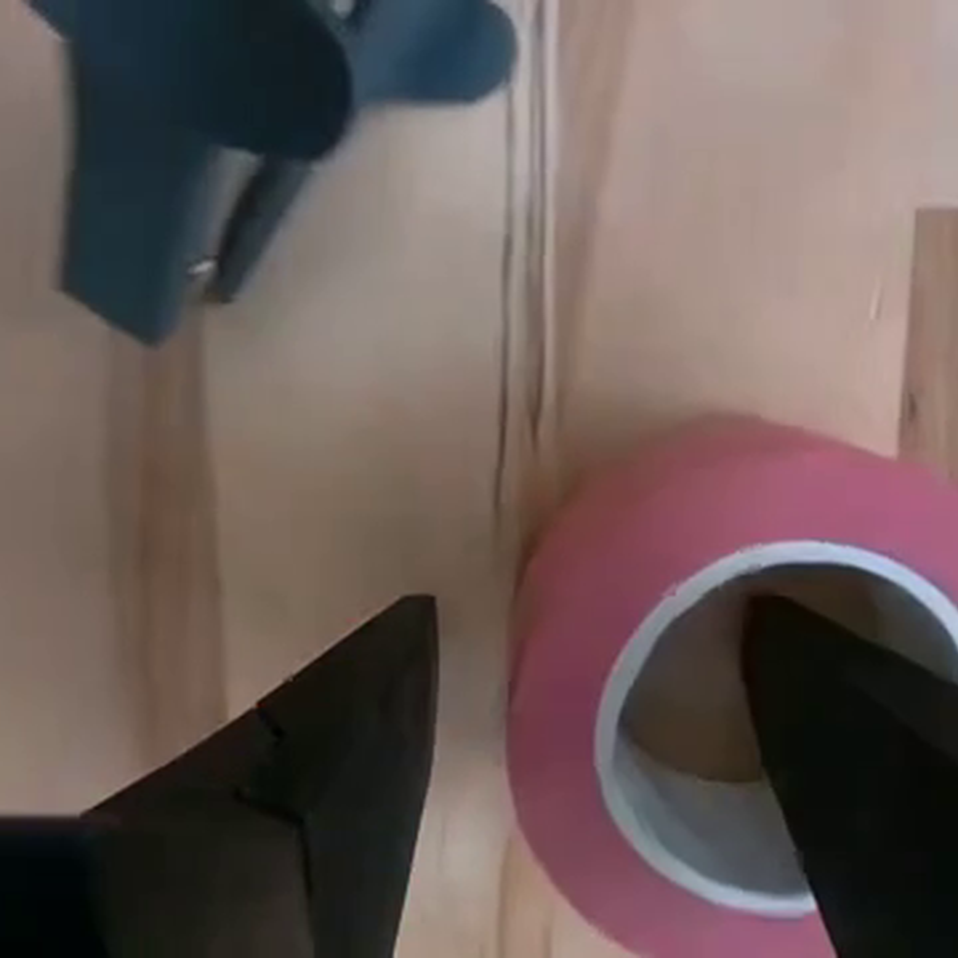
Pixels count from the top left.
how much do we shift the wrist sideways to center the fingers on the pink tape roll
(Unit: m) 0.014 m right
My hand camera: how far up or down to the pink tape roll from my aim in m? 0.021 m up
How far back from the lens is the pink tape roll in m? 0.092 m
